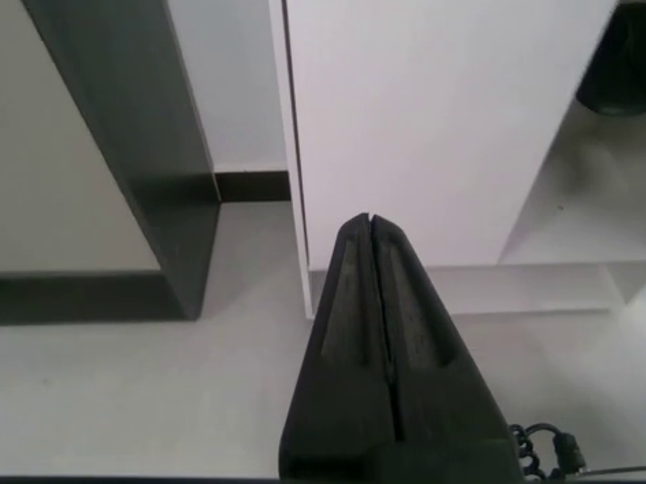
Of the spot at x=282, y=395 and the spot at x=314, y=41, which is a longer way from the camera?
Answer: My answer is the spot at x=282, y=395.
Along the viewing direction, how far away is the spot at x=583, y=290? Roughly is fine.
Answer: Somewhere near 609 millimeters.
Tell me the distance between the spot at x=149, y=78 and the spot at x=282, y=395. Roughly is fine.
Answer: They're about 397 millimeters apart.
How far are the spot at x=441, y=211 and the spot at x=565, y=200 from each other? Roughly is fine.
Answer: It comes to 208 millimeters.
